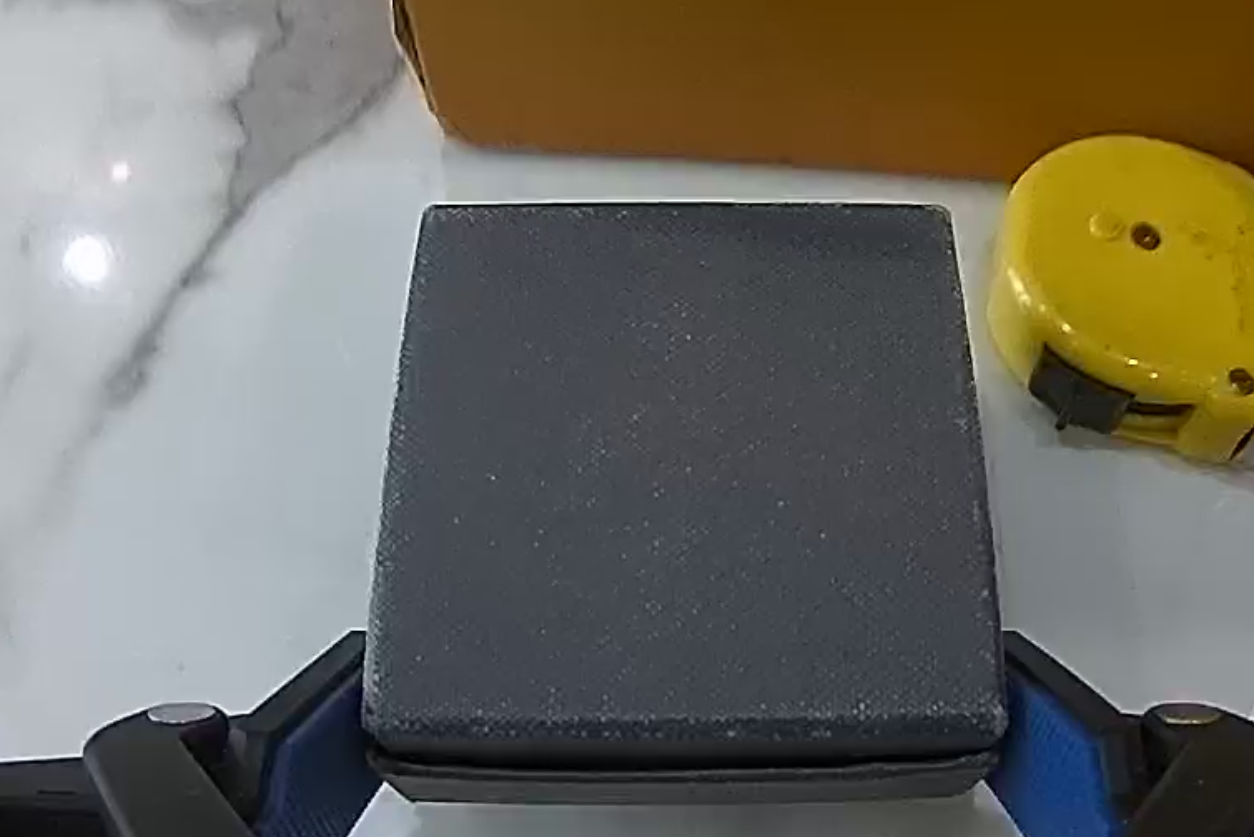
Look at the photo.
Is the 100 mm opening of the gripper too small for the flat dark grey box at [687, 483]?
(a) Yes
(b) No
b
Does the yellow tape measure need moving right or left to be centred horizontally in the frame?
(a) left
(b) right
a
Relative to the flat dark grey box at [687, 483], where is the yellow tape measure at [1145, 292] along the camera's left/right, up/down and forward/back axes?
(a) right by 72 mm, down by 24 mm and forward by 58 mm
(b) left by 72 mm, up by 24 mm and forward by 58 mm
(c) left by 72 mm, down by 24 mm and forward by 58 mm
(d) right by 72 mm, up by 24 mm and forward by 58 mm
d
